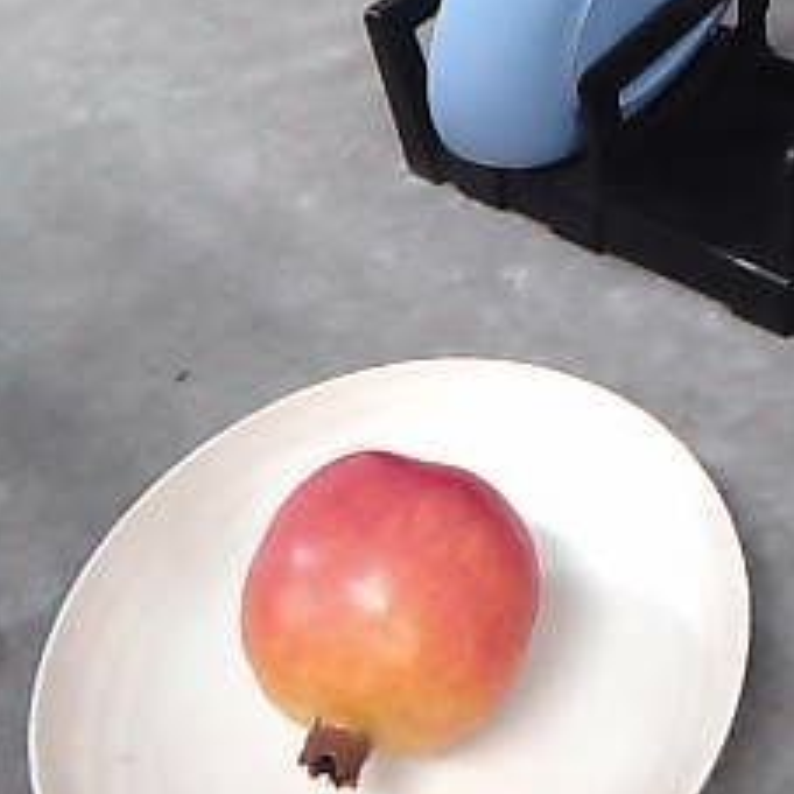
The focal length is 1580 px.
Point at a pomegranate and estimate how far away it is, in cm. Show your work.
Position in the image: (397, 568)
Edge pixels: (323, 466), (458, 736)
Size in the image = √((458 - 323)² + (736 - 466)²) = 302 px
True size ≈ 7.8 cm
Distance from the camera = focal length × true size / size in the image = 1580 × 7.8 / 302 = 40.8 cm
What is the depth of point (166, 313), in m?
0.59
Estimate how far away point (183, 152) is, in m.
0.67
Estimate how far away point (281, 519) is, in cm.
42.6
